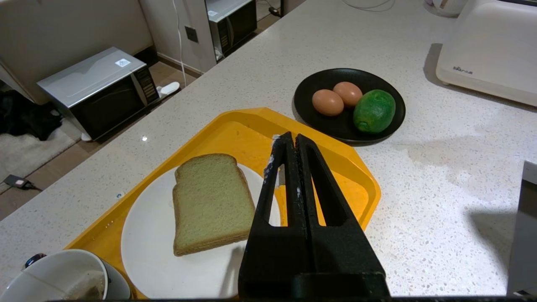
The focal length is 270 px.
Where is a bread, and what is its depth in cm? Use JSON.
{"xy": [213, 204], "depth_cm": 37.2}
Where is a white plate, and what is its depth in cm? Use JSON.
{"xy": [198, 275], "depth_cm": 33.1}
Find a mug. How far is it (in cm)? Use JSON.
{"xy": [69, 276], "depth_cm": 28.4}
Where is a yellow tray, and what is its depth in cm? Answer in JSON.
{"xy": [237, 134], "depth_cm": 48.6}
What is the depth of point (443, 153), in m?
0.458
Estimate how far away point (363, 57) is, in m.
0.639
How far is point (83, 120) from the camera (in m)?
1.510
